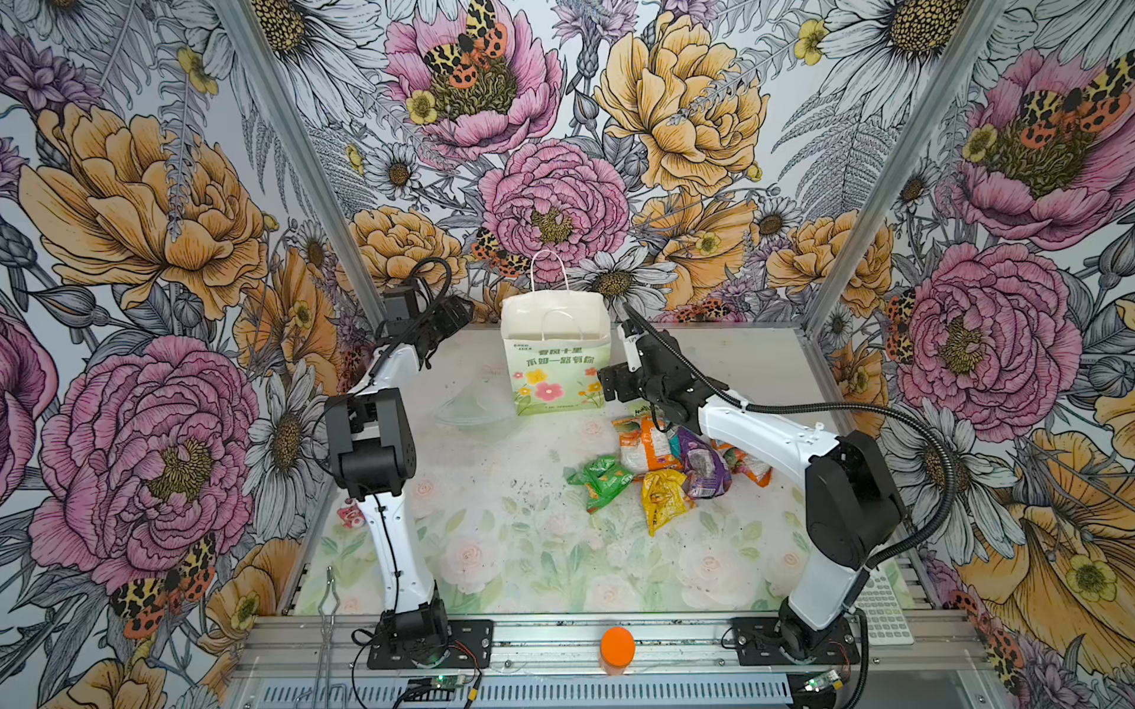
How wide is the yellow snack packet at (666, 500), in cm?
8.9
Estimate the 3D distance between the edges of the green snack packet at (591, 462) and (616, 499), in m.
0.092
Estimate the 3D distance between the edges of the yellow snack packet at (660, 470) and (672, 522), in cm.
9.9
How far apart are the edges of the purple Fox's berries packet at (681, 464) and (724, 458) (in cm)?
8.5
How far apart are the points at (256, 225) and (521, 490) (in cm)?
68.8
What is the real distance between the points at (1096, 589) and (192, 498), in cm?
125.2
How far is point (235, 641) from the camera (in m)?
0.735
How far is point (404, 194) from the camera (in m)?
0.982
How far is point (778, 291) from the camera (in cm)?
120.6
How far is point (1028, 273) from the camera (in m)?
0.675
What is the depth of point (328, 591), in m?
0.810
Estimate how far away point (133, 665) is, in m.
0.570
